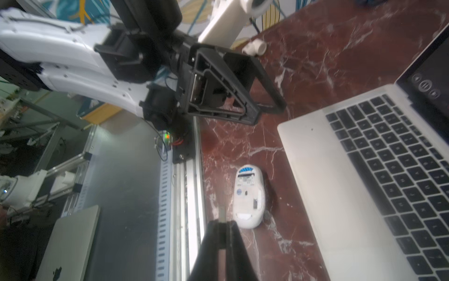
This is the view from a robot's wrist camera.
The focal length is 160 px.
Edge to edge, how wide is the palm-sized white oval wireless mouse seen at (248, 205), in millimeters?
62 millimeters

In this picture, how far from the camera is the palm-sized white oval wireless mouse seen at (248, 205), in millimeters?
285 millimeters

